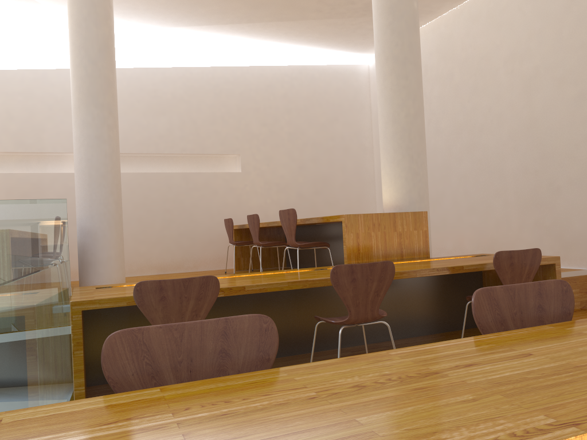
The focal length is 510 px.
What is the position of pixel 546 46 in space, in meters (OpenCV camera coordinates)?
(2.54, -1.75, 5.10)

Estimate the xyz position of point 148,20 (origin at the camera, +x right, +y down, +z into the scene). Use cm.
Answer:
(-182, -251, 638)

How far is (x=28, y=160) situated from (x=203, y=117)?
2331 mm

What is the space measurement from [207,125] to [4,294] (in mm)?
5921

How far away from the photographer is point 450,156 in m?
6.49

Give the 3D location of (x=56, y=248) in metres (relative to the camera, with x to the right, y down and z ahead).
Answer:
(-1.43, 0.17, 3.07)

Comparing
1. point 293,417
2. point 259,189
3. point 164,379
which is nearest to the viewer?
point 293,417

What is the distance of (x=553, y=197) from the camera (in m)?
5.09

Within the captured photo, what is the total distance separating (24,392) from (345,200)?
657 cm

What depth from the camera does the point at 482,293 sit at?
4.72ft

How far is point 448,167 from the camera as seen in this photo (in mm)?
6536

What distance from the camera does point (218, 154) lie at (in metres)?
7.26

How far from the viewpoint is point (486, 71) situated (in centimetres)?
586

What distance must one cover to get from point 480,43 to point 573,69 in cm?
136

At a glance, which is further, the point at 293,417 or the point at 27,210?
the point at 27,210

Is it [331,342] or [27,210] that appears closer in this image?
[27,210]

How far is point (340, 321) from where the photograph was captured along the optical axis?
2.66 metres

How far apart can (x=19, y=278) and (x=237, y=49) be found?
21.0ft

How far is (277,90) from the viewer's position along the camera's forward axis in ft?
25.0

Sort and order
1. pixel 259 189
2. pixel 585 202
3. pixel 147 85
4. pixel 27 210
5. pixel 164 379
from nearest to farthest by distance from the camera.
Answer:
pixel 164 379, pixel 27 210, pixel 585 202, pixel 147 85, pixel 259 189

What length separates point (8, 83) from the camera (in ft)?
20.6

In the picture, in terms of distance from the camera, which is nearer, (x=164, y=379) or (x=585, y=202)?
(x=164, y=379)

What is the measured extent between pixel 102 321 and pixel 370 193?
5.67 m
